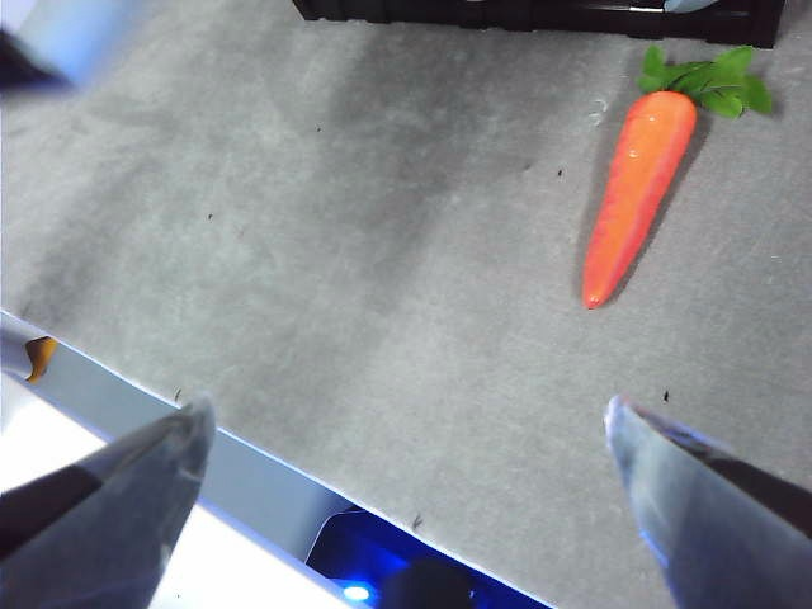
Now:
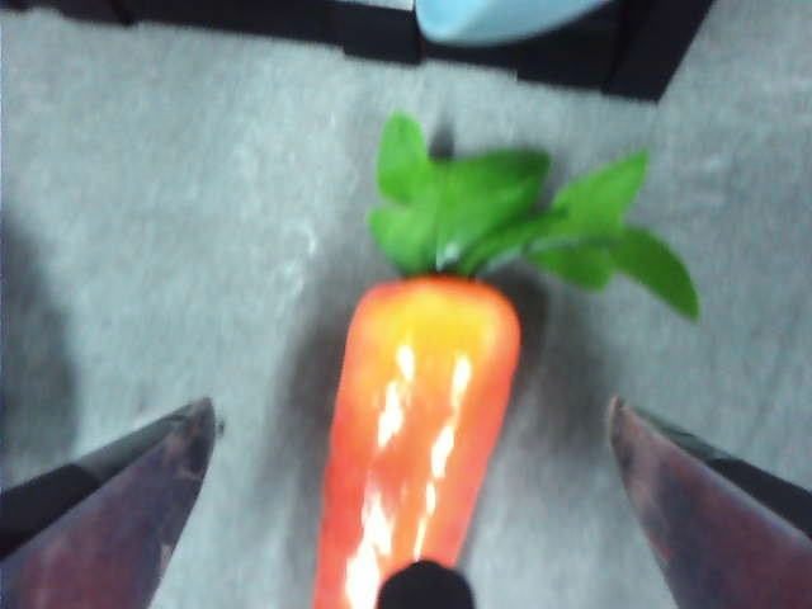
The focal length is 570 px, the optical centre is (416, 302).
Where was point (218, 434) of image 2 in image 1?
[558, 175]
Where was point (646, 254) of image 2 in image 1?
[753, 89]
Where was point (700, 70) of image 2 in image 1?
[794, 35]
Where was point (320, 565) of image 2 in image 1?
[606, 193]
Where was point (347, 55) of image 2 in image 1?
[628, 36]
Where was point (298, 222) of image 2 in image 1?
[600, 99]
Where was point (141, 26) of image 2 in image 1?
[535, 31]
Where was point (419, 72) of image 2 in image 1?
[660, 41]
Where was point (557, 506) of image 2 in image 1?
[707, 196]
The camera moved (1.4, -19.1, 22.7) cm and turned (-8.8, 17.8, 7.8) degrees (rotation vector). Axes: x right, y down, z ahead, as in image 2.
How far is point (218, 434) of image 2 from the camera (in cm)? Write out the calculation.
Match in image 1: (558, 175)
Lens distortion: small
Without the rotation = (558, 175) rotated by (8.8, -17.8, -7.8) degrees = (356, 76)
Parallax in y = 76 - 434 = -358 px
Pixels from centre = 76 - 302 = -226 px
Depth = (focal length * move down - pixels from centre * move ahead) / parallax = (570 * (-19.1) - (-226) * 22.7) / (-358) = (-10887 - (-5130.2)) / (-358) = -5756.8 / (-358) = 16.1 cm
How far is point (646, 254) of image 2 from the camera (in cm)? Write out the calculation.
Match in image 1: (753, 89)
Lens distortion: small
Without the rotation = (753, 89) rotated by (8.8, -17.8, -7.8) degrees = (526, -17)
Parallax in y = -17 - 254 = -271 px
Pixels from centre = -17 - 302 = -319 px
Depth = (focal length * move down - pixels from centre * move ahead) / parallax = (570 * (-19.1) - (-319) * 22.7) / (-271) = (-10887 - (-7241.3)) / (-271) = -3645.7 / (-271) = 13.5 cm
